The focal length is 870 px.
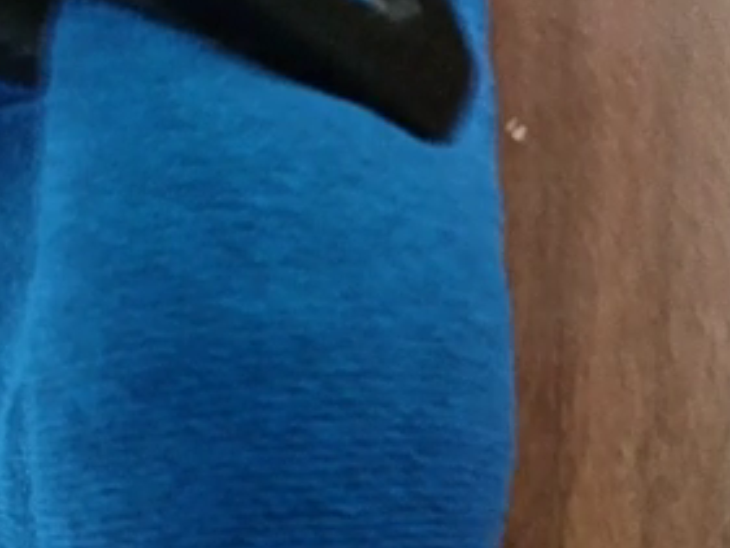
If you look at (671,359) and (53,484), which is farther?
(671,359)

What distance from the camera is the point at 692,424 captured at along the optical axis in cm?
10.8

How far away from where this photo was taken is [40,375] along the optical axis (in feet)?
0.262

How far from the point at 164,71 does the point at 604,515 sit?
0.078m

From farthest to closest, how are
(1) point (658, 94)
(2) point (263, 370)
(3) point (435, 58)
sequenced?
(1) point (658, 94), (3) point (435, 58), (2) point (263, 370)

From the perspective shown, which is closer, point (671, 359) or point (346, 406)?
point (346, 406)

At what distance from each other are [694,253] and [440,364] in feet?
0.164

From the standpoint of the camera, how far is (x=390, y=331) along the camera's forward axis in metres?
0.080

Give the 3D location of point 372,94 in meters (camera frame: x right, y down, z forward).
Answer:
(0.001, -0.018, 0.088)

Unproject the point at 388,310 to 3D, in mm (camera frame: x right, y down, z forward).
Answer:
(2, 3, 80)

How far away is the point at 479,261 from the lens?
0.090 m

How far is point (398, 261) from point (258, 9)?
2.7cm

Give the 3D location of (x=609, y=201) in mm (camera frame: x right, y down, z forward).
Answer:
(34, -10, 118)

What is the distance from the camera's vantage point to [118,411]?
0.075 meters

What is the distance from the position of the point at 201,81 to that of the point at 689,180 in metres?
0.068

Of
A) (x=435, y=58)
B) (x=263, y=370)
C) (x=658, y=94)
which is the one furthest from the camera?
(x=658, y=94)

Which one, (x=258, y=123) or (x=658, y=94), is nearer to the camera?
(x=258, y=123)

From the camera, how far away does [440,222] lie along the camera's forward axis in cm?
8.8

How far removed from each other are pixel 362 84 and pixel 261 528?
0.145 feet

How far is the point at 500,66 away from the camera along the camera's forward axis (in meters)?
0.129

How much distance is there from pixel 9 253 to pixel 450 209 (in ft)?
0.294

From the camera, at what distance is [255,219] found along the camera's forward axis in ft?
0.261

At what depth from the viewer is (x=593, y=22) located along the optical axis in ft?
0.406
